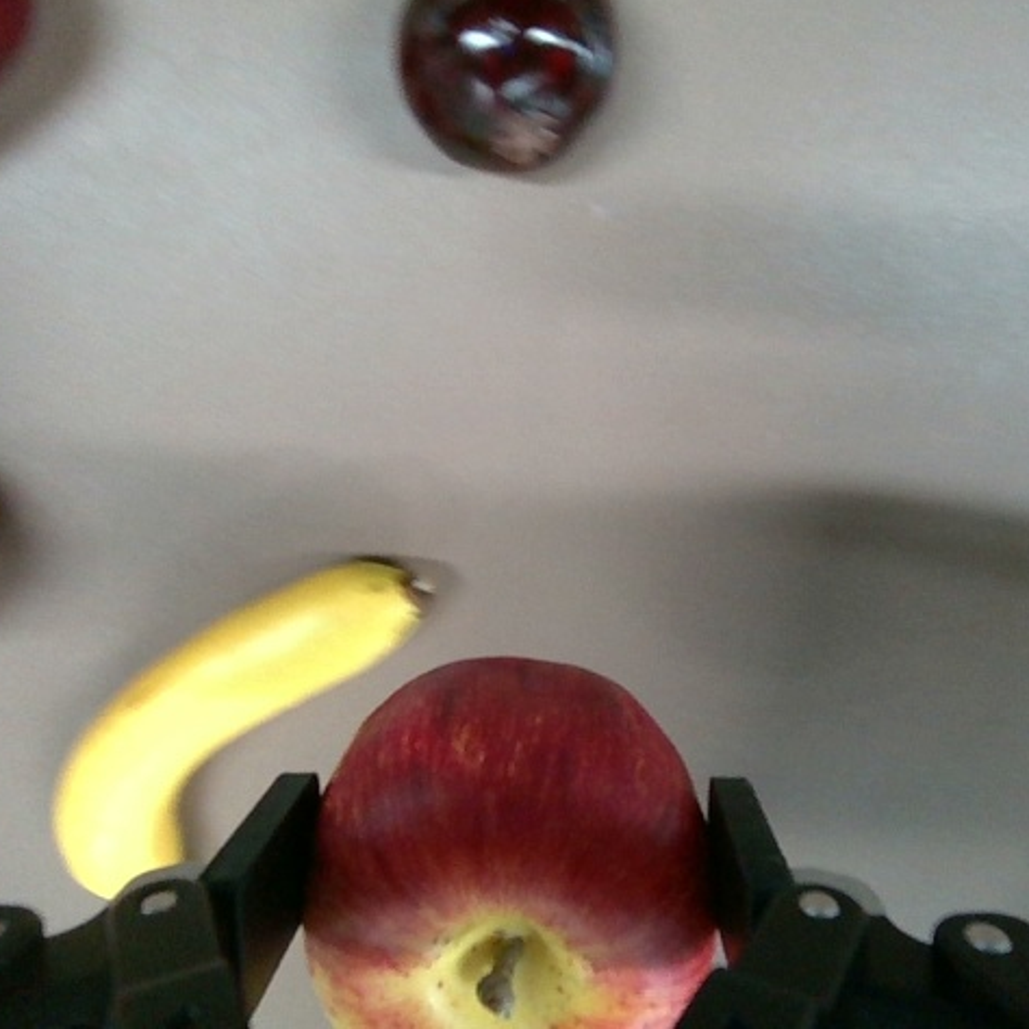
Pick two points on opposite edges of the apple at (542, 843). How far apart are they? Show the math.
True size ~ 6.1 cm
Endpoints: (318, 843), (706, 843)
Apparent size = 706 - 318 = 388 px
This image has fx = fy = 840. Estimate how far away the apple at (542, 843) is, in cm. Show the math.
Distance from the camera = focal length * true size / apparent size = 840 * 6.1 / 388 = 13.2 cm
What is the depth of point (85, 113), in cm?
25.7
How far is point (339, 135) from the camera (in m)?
0.264
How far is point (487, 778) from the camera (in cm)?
12.5
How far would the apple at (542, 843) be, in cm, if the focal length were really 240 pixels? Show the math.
Distance from the camera = focal length * true size / apparent size = 240 * 6.1 / 388 = 3.8 cm
